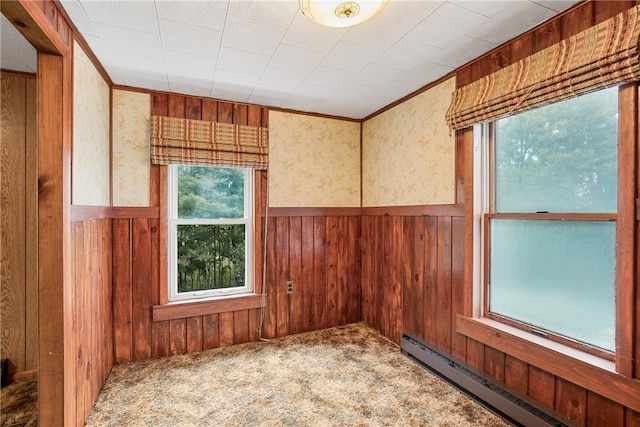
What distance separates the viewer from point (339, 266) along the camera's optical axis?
3.49m

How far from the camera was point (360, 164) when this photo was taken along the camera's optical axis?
361 cm

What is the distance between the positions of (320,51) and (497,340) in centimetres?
219

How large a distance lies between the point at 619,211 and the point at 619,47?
0.74 metres

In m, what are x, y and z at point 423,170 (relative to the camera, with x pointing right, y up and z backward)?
(0.88, 0.37, -2.68)

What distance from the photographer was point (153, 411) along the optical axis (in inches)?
78.3

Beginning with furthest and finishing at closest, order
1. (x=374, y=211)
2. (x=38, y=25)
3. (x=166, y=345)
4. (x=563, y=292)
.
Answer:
(x=374, y=211)
(x=166, y=345)
(x=563, y=292)
(x=38, y=25)

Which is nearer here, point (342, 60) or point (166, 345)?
point (342, 60)

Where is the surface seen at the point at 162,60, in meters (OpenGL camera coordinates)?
(-1.09, 1.06, -2.19)

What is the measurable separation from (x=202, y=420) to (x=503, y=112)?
103 inches

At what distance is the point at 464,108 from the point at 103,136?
2.65m

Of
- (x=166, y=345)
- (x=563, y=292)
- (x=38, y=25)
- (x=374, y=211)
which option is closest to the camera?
(x=38, y=25)

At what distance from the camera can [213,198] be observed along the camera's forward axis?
9.87 feet

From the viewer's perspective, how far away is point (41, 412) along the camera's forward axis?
1.57m

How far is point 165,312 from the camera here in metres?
2.74

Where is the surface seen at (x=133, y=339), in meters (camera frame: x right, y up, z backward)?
(-1.57, -1.06, -2.66)

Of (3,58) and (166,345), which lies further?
(166,345)

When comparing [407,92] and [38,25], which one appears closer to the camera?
[38,25]

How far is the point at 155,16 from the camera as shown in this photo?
170 centimetres

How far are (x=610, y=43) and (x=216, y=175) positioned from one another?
2.83 meters

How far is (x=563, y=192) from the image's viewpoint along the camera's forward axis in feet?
5.89

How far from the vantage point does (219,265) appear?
121 inches

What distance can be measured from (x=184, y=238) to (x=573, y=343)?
116 inches
